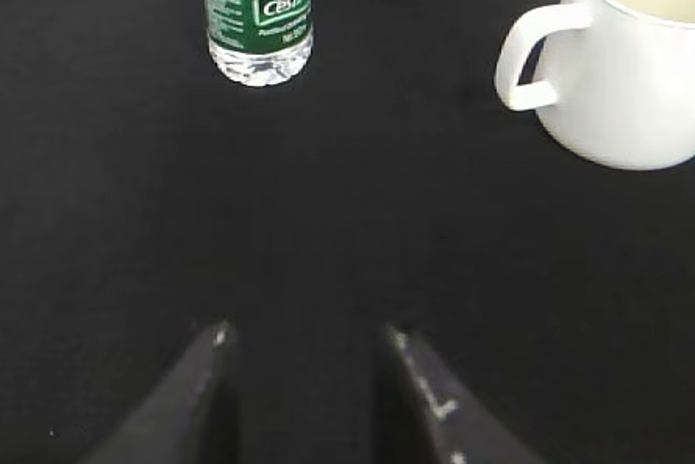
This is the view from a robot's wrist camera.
(1) Tell me whether the cup at [658, 21] is above or below the gripper axis in the wrist view, and how far. Report lengths in millimeters. No need to be exact. Answer in JSON. Count down as positive.
Solution: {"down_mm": -21}
(2) So is the cup at [658, 21] left of the fingers, or right of them? Answer in JSON.
Solution: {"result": "right"}
(3) Tell me how much farther the gripper must advance to line up with the cup at [658, 21]. Report lengths in millimeters. No need to be exact. Answer in JSON.
Solution: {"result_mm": 222}
